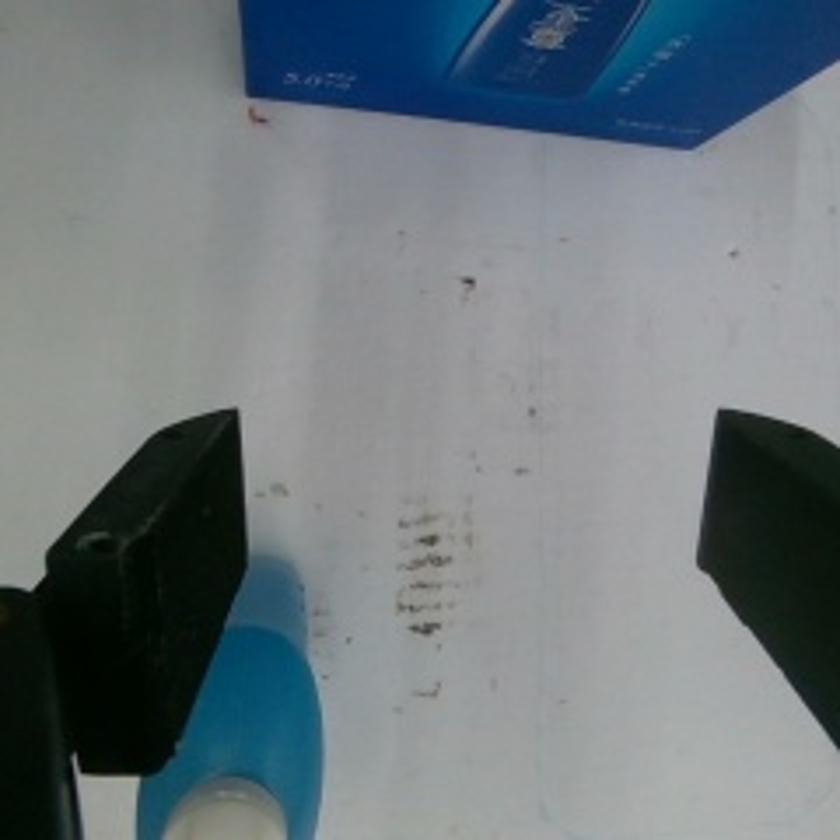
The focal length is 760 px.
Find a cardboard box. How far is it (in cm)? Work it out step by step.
Location: (635, 71)
Opposite edges: (246, 73), (817, 73)
Size in the image = 817 − 246 = 571 px
Real size ≈ 25.4 cm
Depth = focal length × real size / size in the image = 760 × 25.4 / 571 = 33.8 cm
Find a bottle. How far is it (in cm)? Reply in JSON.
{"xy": [239, 785], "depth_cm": 19.8}
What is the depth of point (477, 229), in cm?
40.0
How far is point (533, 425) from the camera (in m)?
0.40
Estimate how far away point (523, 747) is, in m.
0.40
